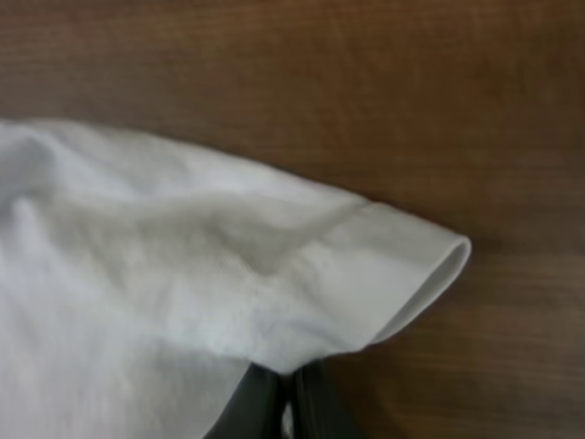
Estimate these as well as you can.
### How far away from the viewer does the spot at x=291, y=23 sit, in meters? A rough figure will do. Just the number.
0.10

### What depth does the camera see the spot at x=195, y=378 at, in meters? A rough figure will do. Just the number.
0.10

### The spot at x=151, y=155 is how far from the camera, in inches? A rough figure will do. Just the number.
4

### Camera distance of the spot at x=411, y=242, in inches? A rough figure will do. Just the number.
4

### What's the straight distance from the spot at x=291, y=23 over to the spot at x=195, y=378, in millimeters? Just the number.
94

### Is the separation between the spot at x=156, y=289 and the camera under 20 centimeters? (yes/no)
yes

